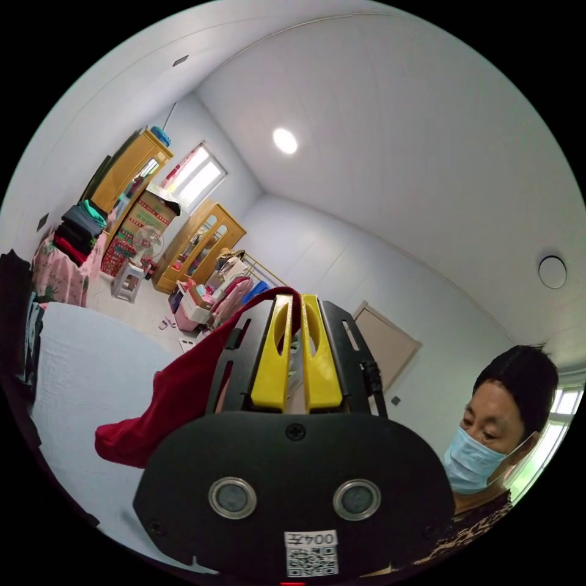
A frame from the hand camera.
Operator: Estimate the camera's range to the surface at 332,152.
Robot: 1.62m.
Operator: The surface at 360,159 or the surface at 391,347, farther from camera?
Robot: The surface at 391,347.
Operator: camera to the surface at 148,346 distance pls
Robot: 0.70m.
Operator: depth of the surface at 422,203
Robot: 1.37m.
